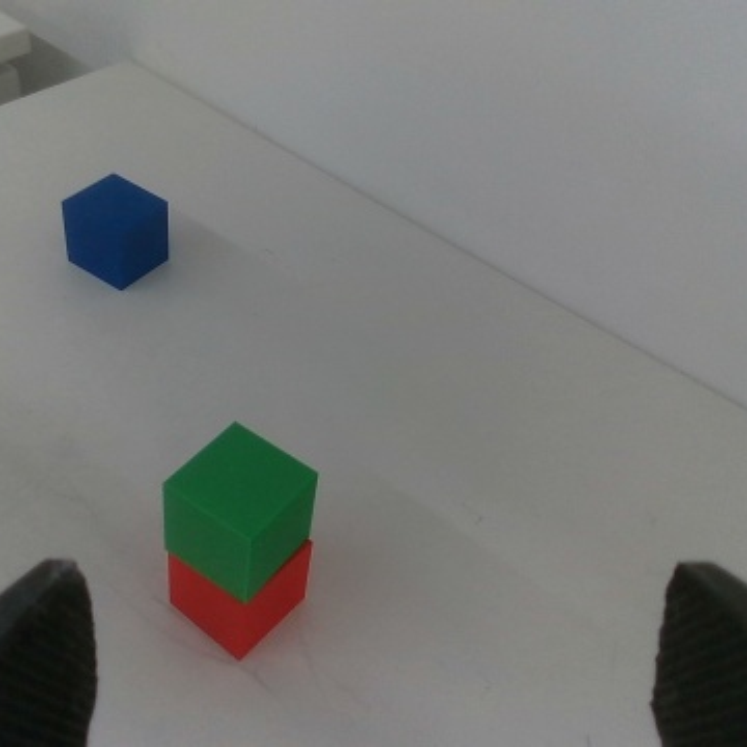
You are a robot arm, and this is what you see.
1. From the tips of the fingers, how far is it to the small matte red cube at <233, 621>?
~36cm.
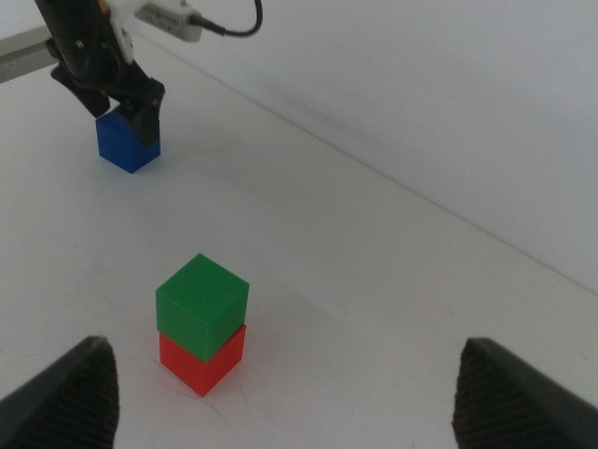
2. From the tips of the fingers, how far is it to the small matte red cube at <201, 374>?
~36cm.
